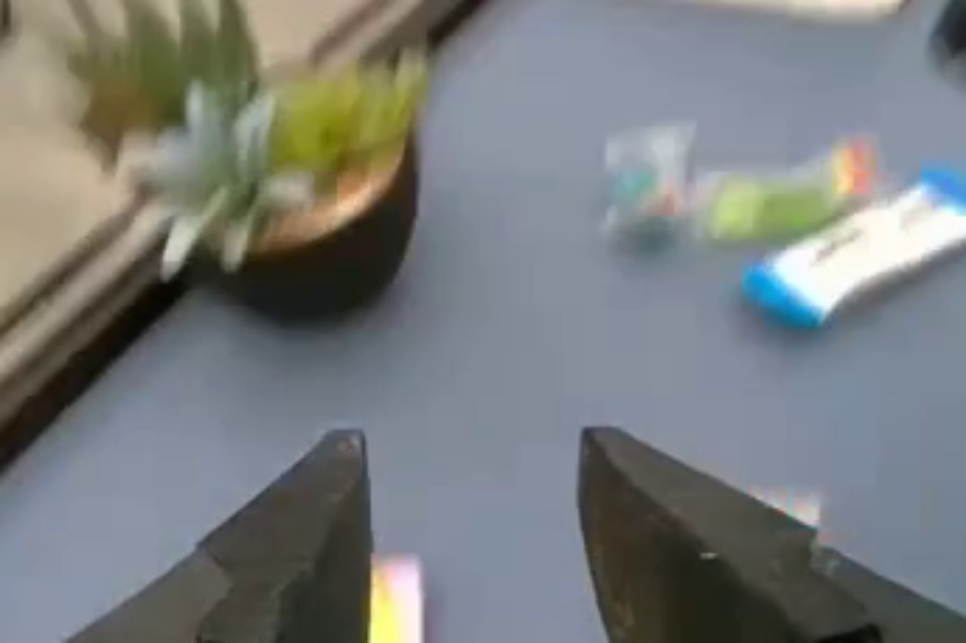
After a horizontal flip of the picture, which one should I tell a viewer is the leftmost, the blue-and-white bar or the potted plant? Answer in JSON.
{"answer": "the blue-and-white bar"}
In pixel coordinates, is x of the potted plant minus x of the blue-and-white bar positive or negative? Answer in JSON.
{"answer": "negative"}
